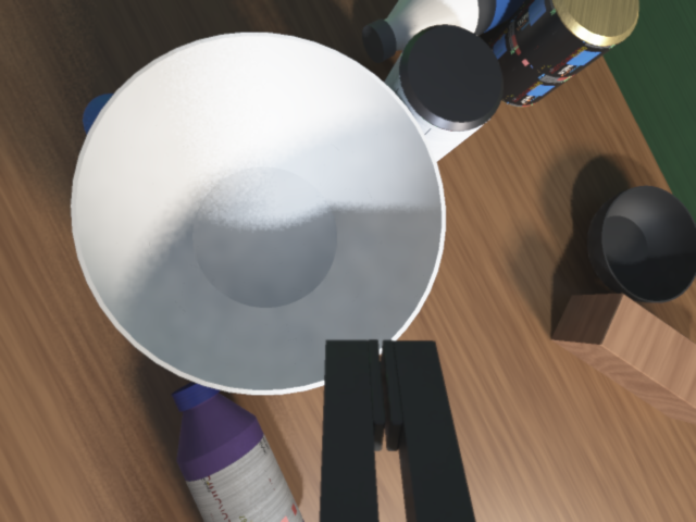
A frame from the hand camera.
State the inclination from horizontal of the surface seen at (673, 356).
~0 degrees
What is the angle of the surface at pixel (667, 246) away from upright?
~38 degrees
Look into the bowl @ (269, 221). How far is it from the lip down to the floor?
~10.7 cm
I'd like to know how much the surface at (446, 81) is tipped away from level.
~0 degrees
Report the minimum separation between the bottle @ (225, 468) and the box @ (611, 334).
~25.8 cm
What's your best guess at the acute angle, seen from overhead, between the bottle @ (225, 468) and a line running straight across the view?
~64 degrees
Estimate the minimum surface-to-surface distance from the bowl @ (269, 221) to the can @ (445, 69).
~0.7 cm
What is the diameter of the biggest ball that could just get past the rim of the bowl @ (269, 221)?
~20.5 cm
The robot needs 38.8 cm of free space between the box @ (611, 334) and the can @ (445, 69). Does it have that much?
no
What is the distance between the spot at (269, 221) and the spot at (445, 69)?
~17.2 cm
